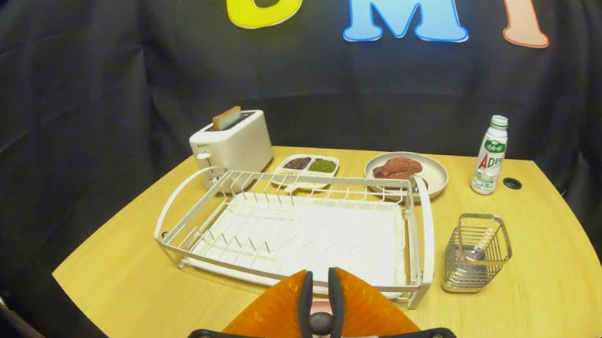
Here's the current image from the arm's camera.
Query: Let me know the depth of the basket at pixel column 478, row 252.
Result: About 32.2 cm from the camera.
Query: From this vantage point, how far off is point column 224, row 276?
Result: It's about 37.1 cm away.
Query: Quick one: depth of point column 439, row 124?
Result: 66.5 cm from the camera.
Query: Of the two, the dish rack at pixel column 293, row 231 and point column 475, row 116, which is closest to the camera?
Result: I'd say the dish rack at pixel column 293, row 231.
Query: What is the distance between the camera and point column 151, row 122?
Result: The camera is 95.1 cm from point column 151, row 122.
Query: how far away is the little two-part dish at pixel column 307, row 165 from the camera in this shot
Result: About 69.3 cm.
